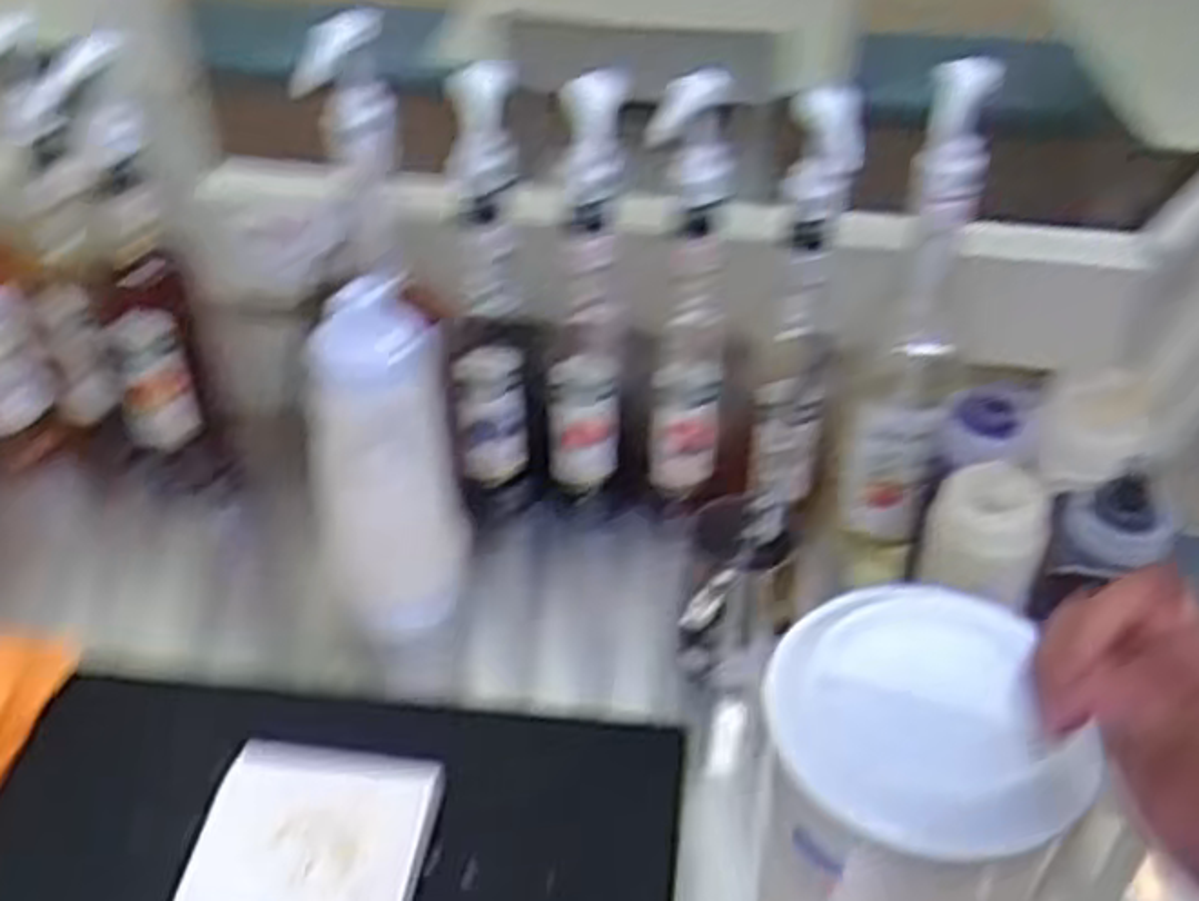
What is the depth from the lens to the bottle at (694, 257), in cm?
94.1
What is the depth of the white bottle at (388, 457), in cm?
87.9
